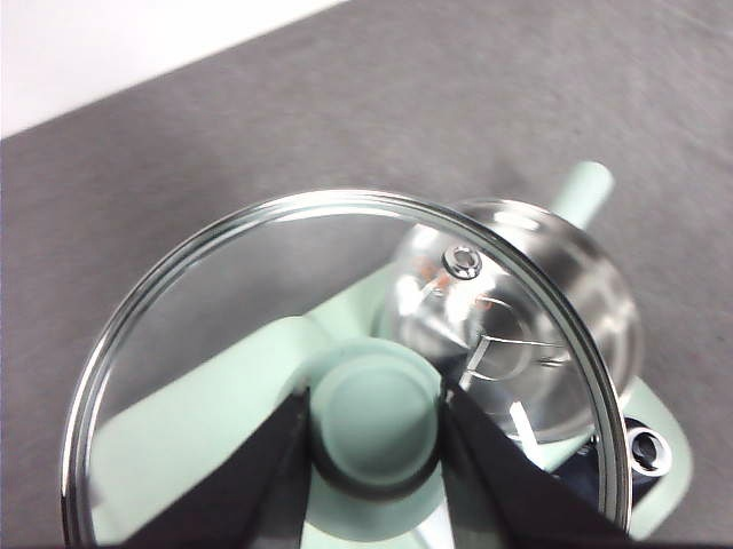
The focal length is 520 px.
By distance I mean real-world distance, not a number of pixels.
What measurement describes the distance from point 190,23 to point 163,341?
1.005ft

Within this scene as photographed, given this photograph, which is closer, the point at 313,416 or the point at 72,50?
the point at 313,416

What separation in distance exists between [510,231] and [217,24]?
0.380m

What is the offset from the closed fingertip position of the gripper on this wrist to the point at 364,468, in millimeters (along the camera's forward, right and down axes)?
(-19, -3, 9)

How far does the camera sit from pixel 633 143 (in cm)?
57.6

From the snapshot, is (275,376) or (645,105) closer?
(275,376)

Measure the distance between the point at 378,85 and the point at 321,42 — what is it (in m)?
0.084

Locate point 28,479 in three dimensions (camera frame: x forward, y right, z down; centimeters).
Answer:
(37.1, -24.7, 14.6)

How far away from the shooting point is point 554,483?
0.078m

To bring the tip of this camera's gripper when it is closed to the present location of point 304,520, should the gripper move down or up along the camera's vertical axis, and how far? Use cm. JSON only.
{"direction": "down", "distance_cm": 2.4}

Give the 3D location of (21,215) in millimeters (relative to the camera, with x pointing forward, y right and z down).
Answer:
(454, -308, -52)

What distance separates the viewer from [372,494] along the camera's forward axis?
10.4 centimetres

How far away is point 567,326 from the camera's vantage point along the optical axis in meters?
0.169

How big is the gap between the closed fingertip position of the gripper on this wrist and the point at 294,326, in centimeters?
23.5

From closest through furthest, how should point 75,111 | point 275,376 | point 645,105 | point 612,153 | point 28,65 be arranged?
point 275,376 → point 28,65 → point 75,111 → point 612,153 → point 645,105

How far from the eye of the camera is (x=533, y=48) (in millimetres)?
620

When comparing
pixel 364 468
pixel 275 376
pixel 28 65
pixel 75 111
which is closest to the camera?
pixel 364 468

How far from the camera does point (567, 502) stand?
73mm

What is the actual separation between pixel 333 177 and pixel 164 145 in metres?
0.164

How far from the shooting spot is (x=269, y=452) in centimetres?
8.9

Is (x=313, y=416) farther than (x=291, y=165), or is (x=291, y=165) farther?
(x=291, y=165)

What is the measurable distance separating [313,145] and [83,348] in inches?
10.82

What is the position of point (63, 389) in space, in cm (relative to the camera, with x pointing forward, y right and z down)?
(39.9, -23.8, 8.8)

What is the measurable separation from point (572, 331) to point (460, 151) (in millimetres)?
403

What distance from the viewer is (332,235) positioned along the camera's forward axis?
0.484 metres

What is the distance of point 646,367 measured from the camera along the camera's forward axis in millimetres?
466

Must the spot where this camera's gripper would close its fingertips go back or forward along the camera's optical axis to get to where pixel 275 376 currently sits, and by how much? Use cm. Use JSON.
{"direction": "forward", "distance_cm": 21.1}
